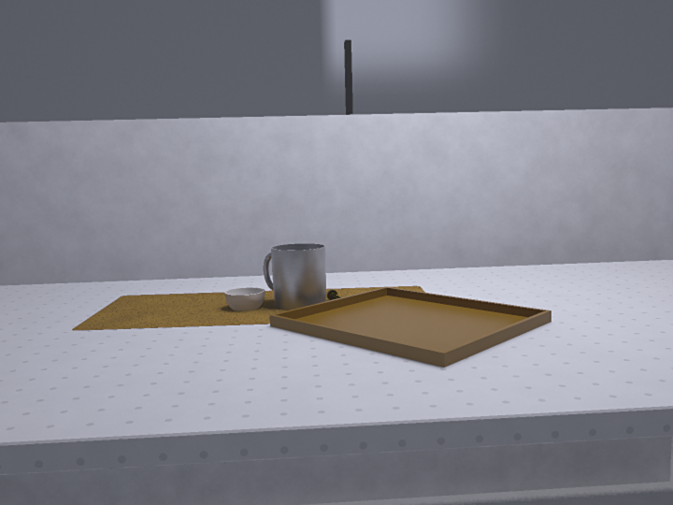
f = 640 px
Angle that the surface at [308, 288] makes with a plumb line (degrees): 1
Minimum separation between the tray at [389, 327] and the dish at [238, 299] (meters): 0.095
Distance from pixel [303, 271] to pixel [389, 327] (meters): 0.193
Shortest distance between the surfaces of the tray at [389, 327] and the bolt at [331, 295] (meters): 0.005
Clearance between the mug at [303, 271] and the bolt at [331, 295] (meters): 0.006
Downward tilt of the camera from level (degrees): 8
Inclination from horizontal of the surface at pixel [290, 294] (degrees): 88
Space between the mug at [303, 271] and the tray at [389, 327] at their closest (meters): 0.028
